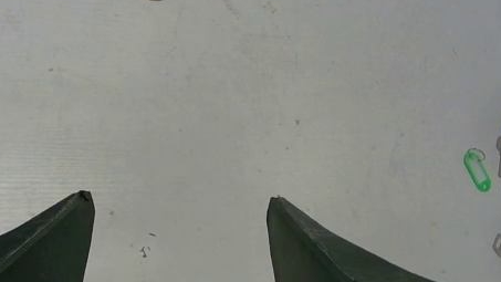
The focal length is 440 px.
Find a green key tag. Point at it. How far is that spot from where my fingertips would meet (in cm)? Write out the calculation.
Where the fingertips would meet: pixel (177, 204), depth: about 14.9 cm
Green key tag: pixel (473, 159), depth: about 50.2 cm
Forward = object depth - fingertip depth = 50.2 - 14.9 = 35.3 cm
Right of the fingertips: about 33.4 cm
Down from the fingertips: about -1.1 cm
Distance = sqrt(forward^2 + right^2 + down^2) = sqrt(35.3^2 + 33.4^2 + (-1.1)^2) = 48.6 cm
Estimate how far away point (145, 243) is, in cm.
36.7
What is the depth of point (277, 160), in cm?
42.3
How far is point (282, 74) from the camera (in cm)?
44.7
